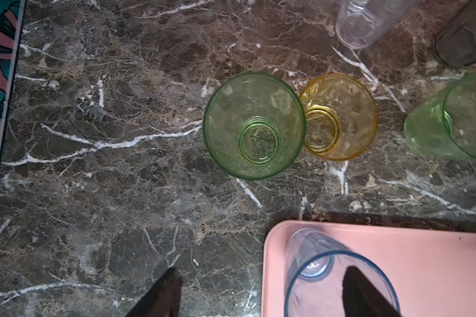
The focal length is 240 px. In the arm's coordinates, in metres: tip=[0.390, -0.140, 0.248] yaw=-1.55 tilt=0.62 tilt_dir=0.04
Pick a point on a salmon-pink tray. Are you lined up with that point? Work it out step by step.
Salmon-pink tray: pixel (460, 277)
Going straight down, the gripper lands at: (259, 211)
Offset right in the picture ≈ 0.251 m
Offset up in the picture ≈ -0.077 m
Picture right, in the arm's axes = (cos(yaw), sin(yaw)) = (cos(-1.55), sin(-1.55)) = (0.021, -1.000)
Picture up, in the arm's axes = (-sin(yaw), cos(yaw)) = (1.000, 0.021)
Move = offset right × picture right + offset up × picture up = 0.251 × (0.021, -1.000) + (-0.077) × (1.000, 0.021) = (-0.072, -0.253) m
Target = tip + move = (0.390, -0.140) + (-0.072, -0.253) = (0.318, -0.393) m
Length of the move = √((-0.072)² + (-0.253)²) = 0.263 m
Lined up (within 0.02 m)? 0.263 ≥ 0.02, so no
